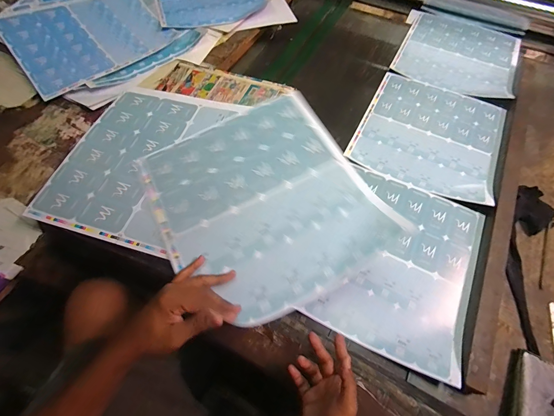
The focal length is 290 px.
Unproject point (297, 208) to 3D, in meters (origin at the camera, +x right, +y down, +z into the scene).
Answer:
(0.037, 0.000, 0.516)

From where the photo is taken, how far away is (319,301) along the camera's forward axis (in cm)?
58.8

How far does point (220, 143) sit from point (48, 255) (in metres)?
0.41

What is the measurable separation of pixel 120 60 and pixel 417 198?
0.87 metres

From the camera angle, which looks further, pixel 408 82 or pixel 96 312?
pixel 408 82

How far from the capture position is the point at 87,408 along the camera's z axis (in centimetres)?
35.4

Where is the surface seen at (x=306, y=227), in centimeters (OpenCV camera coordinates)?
(5.1, 3.3, 49.5)

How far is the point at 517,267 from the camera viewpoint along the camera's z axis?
24.62 inches

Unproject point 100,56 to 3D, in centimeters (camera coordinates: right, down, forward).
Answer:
(-48.6, -41.6, 79.9)

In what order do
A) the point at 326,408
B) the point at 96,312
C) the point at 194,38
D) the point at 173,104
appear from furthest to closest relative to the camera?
the point at 194,38 → the point at 173,104 → the point at 96,312 → the point at 326,408

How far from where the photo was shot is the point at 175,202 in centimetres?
52.4

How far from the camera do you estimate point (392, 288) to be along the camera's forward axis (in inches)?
23.69

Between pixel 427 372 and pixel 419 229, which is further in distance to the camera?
pixel 419 229

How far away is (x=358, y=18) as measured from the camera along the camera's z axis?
1.08 m

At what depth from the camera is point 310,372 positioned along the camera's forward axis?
0.47 metres

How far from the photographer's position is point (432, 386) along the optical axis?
0.52 m

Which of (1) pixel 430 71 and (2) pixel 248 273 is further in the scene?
(1) pixel 430 71

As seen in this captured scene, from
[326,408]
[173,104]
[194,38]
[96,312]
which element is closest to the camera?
[326,408]

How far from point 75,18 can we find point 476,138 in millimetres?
1200

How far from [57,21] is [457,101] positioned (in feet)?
3.94

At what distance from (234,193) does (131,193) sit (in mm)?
195

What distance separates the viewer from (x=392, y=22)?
1062mm

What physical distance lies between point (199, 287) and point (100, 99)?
2.035 ft
